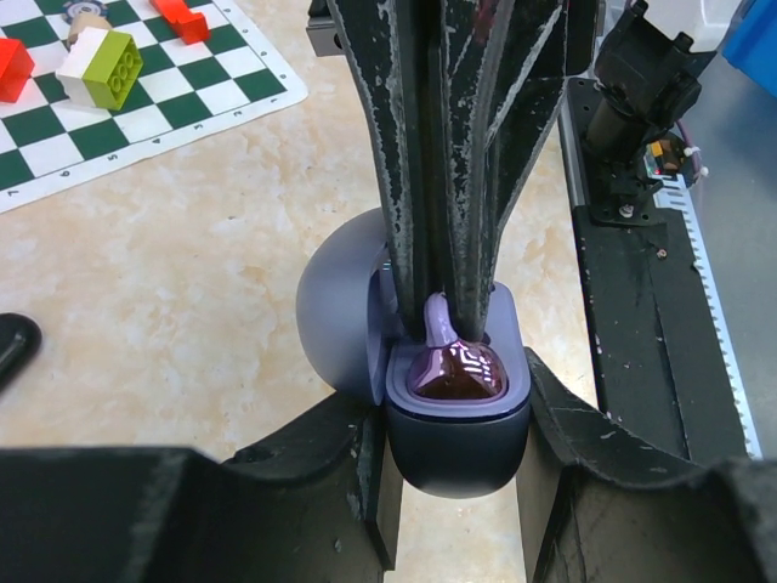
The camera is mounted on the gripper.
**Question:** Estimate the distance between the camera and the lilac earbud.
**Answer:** around 91 millimeters

